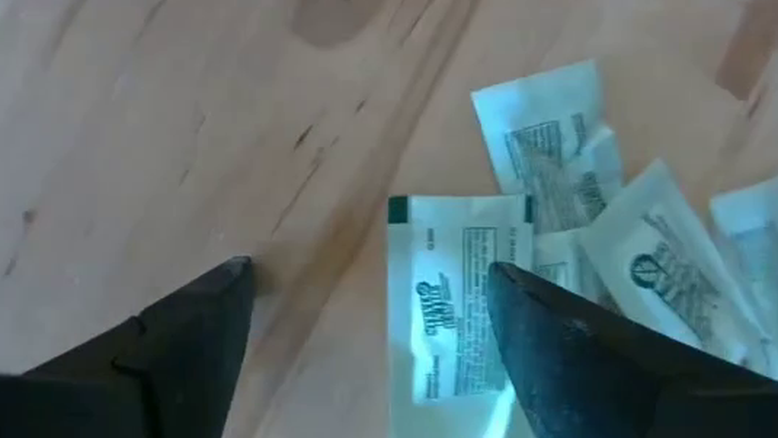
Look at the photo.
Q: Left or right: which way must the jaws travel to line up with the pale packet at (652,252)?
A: right
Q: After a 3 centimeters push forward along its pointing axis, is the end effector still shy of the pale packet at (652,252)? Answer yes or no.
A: No.
